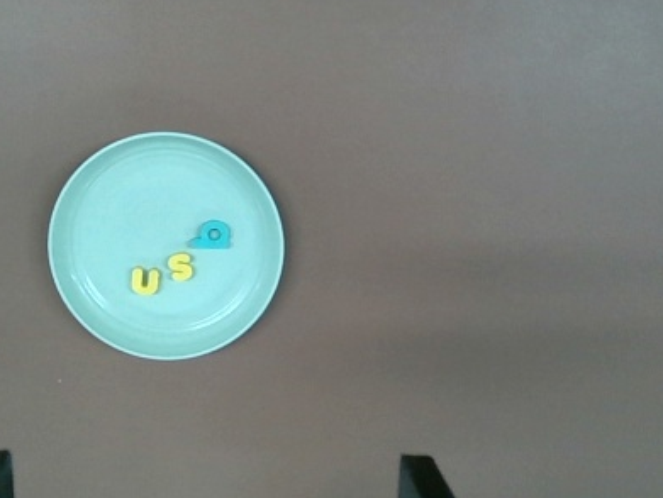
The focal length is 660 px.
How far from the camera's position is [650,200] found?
62.4cm

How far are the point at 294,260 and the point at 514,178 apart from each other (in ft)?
0.68

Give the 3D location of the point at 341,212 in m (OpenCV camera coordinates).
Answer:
(0.008, -0.032, 0.583)

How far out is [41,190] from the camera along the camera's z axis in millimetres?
540

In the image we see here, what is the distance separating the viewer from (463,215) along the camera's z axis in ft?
1.97

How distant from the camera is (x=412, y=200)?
0.59 m

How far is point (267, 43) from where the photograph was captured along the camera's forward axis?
0.54 meters

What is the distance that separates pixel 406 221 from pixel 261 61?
18.8 cm

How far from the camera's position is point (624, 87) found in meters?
0.60

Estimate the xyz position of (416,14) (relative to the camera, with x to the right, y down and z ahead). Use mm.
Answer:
(70, -197, 554)

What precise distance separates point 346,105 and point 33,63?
266 mm

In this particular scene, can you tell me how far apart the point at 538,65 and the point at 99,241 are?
0.41 metres

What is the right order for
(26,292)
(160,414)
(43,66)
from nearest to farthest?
(43,66), (26,292), (160,414)

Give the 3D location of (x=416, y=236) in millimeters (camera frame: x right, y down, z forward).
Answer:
(74, -12, 598)

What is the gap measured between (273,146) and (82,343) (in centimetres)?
24.8

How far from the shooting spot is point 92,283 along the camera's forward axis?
1.823ft

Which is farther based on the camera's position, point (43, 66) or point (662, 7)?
point (662, 7)

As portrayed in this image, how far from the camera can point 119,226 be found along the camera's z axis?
55.1 cm

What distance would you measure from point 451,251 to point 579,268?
0.12 metres

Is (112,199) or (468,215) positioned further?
(468,215)

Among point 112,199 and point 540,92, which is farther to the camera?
point 540,92

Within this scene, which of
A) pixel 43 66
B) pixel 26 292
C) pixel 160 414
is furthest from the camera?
pixel 160 414

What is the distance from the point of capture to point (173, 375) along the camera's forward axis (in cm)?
59.5
